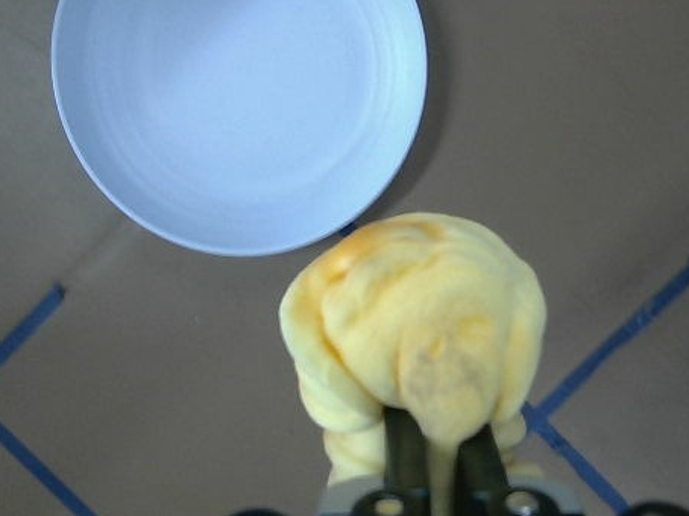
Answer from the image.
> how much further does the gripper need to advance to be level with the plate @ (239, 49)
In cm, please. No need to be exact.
The plate @ (239, 49) is 25 cm ahead.
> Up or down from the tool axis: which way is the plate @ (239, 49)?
The gripper should go up.
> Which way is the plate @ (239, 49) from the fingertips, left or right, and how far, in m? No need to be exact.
Probably 0.09 m to the left.
